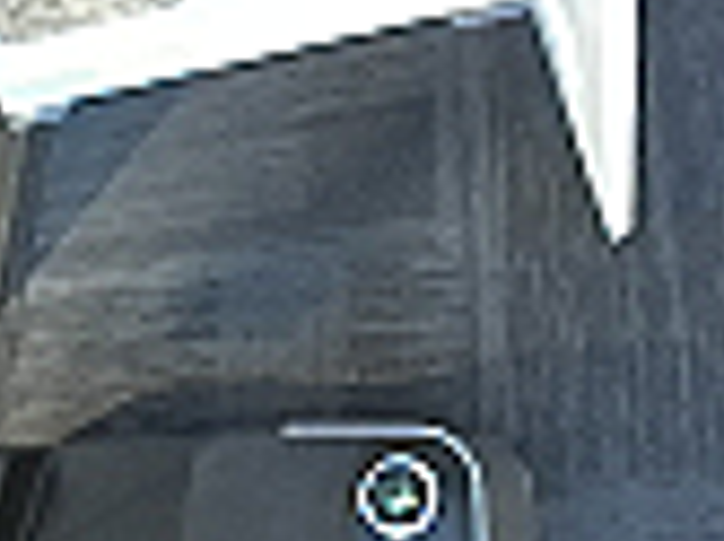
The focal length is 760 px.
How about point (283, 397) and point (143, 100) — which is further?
point (143, 100)

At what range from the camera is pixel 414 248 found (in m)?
0.94

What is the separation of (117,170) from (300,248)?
1.113 ft

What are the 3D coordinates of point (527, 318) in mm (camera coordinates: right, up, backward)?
(185, -55, -860)

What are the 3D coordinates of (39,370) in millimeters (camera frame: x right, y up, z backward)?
(-444, -138, -1020)

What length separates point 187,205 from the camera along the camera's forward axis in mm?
1061

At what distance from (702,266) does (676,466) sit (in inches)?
8.59

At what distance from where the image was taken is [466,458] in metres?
0.54

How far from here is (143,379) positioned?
967 millimetres

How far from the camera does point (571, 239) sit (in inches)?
34.74

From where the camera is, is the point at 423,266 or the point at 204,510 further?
the point at 423,266

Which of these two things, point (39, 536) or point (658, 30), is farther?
point (658, 30)

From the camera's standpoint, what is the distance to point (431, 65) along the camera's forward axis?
1.04 meters

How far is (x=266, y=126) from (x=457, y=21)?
0.962 ft

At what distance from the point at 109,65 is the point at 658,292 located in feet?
2.65

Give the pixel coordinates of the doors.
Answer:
(597,65)

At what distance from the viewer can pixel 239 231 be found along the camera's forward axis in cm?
101.7

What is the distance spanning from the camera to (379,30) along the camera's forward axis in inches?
42.58
